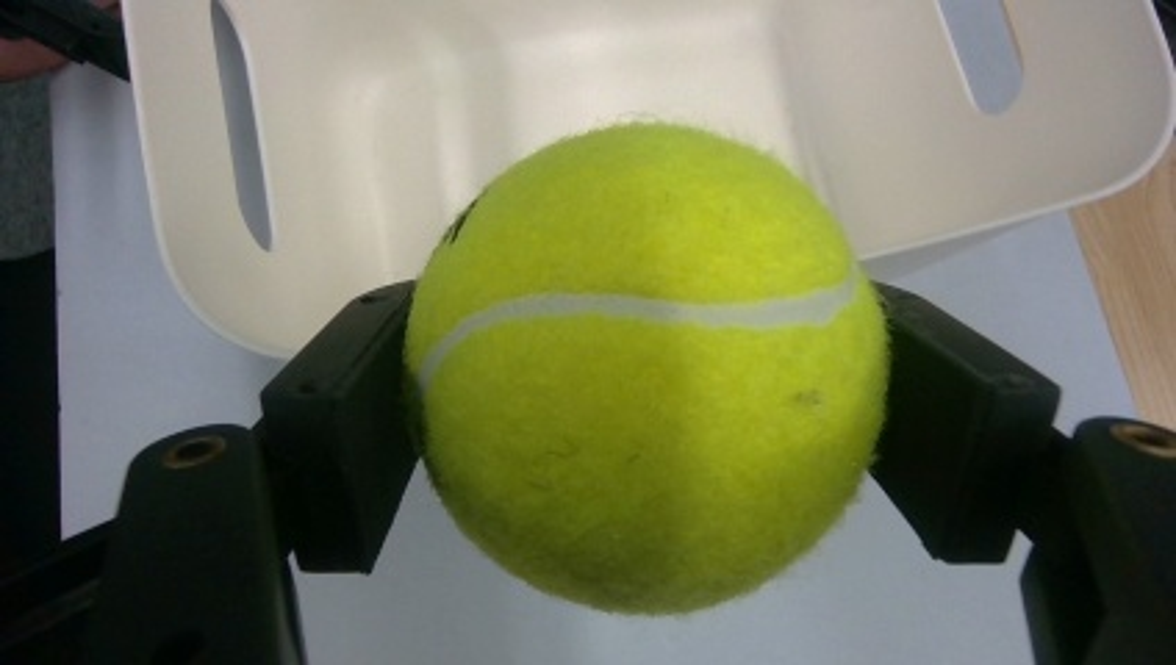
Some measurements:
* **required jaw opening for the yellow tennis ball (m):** 0.060
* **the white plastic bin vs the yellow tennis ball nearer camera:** yellow tennis ball
